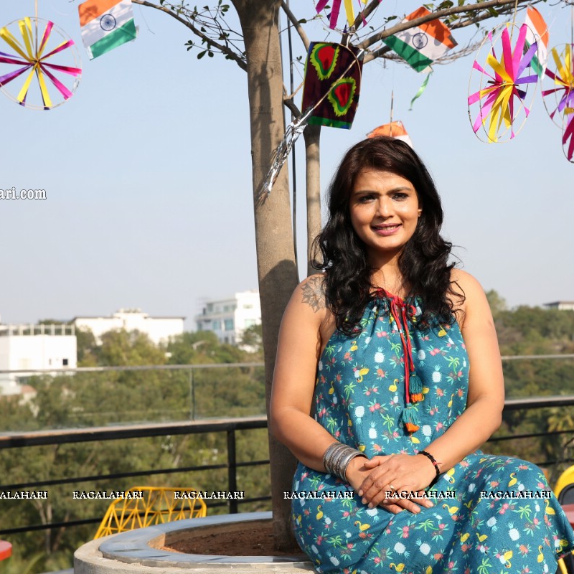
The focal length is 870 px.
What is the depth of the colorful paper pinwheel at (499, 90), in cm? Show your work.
Endpoints: (512, 26), (492, 143)
True size ≈ 37.4 cm
Size in pixels = sqrt((512 - 492)^2 + (143 - 26)^2) = 119 px
Depth = focal length * true size / size in pixels = 870 * 37.4 / 119 = 273.4 cm
